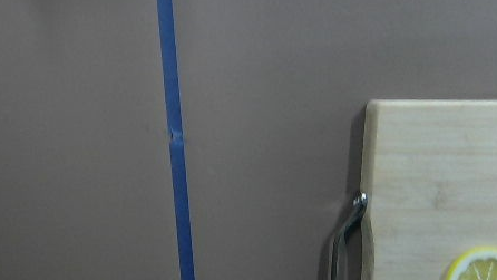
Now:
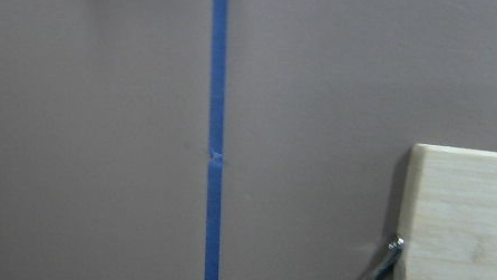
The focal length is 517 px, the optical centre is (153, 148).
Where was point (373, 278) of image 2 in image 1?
[342, 235]
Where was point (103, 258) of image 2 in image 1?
[79, 247]
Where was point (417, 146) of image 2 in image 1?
[370, 104]
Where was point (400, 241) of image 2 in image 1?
[363, 197]
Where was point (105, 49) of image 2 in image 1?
[55, 43]
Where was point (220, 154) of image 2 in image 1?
[180, 133]
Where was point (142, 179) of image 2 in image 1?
[108, 166]
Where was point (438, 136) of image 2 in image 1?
[390, 91]
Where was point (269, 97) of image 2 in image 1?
[222, 72]
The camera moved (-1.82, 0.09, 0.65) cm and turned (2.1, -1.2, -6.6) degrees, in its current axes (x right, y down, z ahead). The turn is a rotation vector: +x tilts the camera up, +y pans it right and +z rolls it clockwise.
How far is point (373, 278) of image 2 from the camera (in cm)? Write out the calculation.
Same point in image 1: (342, 235)
Lens distortion: small
With the camera's turn undone = (342, 235) rotated by (-2.1, 1.2, 6.6) degrees = (343, 278)
Parallax in x = 343 − 373 = -30 px
Pixels from centre = 343 − 153 = 190 px
Depth = (focal length × move right − pixels from centre × move ahead) ÷ parallax = (517 × (-1.82) − 190 × 0.65) ÷ (-30) = (-940.94 − 123.5) ÷ (-30) = -1064.44 ÷ (-30) = 35.5 cm
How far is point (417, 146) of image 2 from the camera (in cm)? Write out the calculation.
Same point in image 1: (370, 104)
Lens distortion: small
With the camera's turn undone = (370, 104) rotated by (-2.1, 1.2, 6.6) degrees = (385, 149)
Parallax in x = 385 − 417 = -32 px
Pixels from centre = 385 − 153 = 232 px
Depth = (focal length × move right − pixels from centre × move ahead) ÷ parallax = (517 × (-1.82) − 232 × 0.65) ÷ (-32) = (-940.94 − 150.8) ÷ (-32) = -1091.74 ÷ (-32) = 34.1 cm
